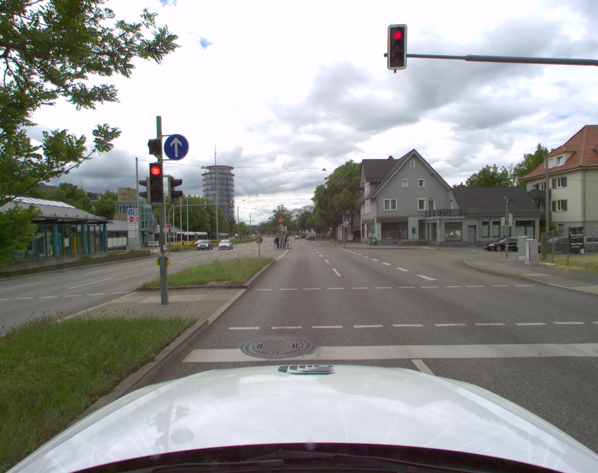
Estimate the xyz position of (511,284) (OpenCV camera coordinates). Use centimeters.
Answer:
(642, 144, 1029)

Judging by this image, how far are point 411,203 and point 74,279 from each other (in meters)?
37.8

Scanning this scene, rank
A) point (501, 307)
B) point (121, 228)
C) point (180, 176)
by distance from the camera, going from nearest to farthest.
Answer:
point (501, 307) → point (180, 176) → point (121, 228)

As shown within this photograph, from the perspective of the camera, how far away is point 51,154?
13.7ft

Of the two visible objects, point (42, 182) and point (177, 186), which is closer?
point (42, 182)

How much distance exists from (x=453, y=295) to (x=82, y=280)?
14384 millimetres

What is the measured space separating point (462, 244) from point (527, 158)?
25.6 meters

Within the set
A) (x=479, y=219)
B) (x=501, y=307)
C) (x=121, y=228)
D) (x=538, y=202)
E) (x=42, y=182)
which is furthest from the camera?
(x=121, y=228)

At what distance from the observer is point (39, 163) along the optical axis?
4056mm

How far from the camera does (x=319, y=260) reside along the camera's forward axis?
21.2 metres

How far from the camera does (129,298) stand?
342 inches

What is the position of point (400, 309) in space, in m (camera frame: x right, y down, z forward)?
(2.10, 1.50, 7.05)

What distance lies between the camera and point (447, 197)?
43.4 metres

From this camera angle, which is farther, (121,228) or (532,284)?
(121,228)

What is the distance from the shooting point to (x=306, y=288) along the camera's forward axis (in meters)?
10.0

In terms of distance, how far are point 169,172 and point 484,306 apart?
745 centimetres

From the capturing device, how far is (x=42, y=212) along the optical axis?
375 cm

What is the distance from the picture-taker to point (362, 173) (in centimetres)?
4999

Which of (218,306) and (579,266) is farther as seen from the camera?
(579,266)

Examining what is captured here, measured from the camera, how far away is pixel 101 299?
8.82 meters

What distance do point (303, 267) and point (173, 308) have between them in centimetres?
948

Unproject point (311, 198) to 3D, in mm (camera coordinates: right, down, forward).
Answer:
(2342, -7071, 64026)

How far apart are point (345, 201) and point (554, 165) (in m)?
29.0
